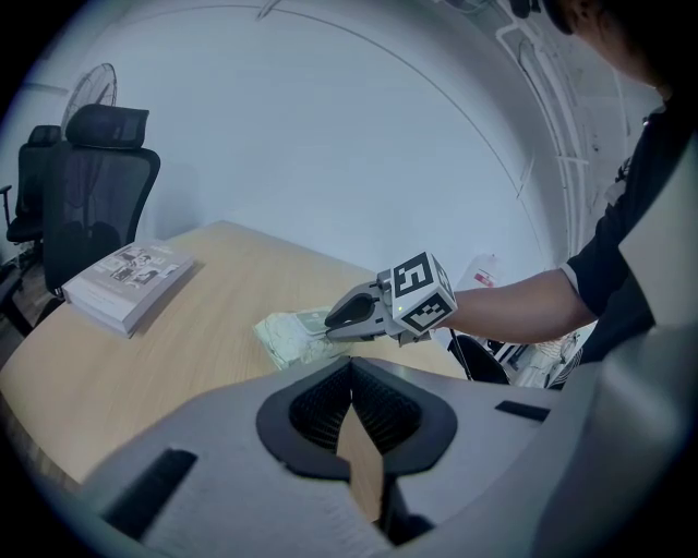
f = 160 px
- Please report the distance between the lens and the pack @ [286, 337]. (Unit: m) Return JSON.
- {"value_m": 0.244}
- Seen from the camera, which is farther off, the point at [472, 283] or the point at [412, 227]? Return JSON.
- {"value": "point at [472, 283]"}
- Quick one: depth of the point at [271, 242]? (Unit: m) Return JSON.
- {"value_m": 0.761}
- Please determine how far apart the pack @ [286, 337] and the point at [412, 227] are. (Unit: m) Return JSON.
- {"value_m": 1.068}
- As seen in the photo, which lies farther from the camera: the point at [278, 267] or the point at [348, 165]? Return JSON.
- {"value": "point at [348, 165]"}
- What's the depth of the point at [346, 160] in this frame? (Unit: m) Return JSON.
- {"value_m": 0.788}
